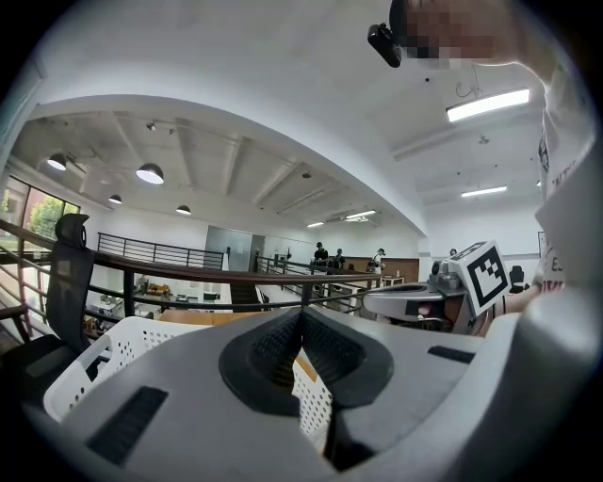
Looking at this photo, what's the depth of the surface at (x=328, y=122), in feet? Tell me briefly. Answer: Close to 5 feet.
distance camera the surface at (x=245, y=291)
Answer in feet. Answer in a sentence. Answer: I'd say 17 feet.
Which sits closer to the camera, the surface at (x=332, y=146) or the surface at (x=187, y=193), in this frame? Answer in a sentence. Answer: I'd say the surface at (x=332, y=146).
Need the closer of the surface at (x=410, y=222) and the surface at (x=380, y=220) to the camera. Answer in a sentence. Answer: The surface at (x=410, y=222) is closer.
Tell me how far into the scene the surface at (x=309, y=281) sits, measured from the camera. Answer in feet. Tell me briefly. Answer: Estimated at 4 feet.
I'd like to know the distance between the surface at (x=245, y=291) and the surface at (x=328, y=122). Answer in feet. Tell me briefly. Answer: roughly 19 feet
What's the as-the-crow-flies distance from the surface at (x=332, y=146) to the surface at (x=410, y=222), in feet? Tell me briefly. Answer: Approximately 9 feet.
